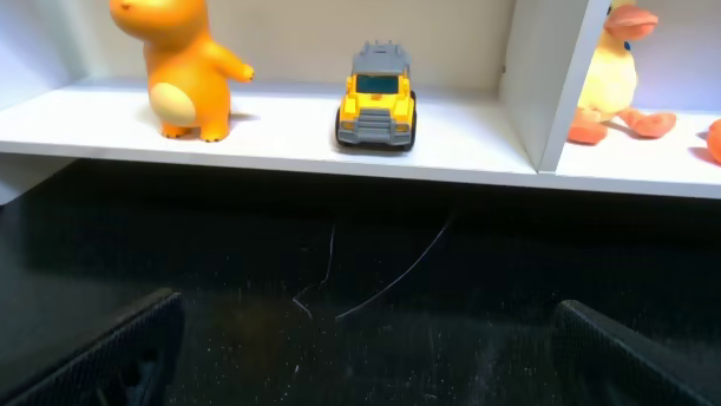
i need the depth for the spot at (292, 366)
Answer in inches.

9.9in.

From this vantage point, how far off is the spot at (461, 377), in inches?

9.7in.

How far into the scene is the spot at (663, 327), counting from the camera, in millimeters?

281mm.

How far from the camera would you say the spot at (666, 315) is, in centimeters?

28.9cm.

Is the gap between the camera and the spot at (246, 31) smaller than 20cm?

No.

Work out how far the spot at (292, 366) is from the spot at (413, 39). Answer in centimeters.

35.3cm.

